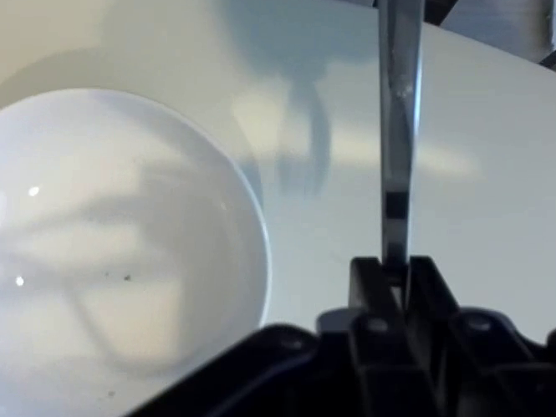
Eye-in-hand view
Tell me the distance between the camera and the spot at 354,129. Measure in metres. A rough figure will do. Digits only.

0.35

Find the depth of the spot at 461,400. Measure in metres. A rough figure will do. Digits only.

0.12

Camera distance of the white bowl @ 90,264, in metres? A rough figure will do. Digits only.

0.34

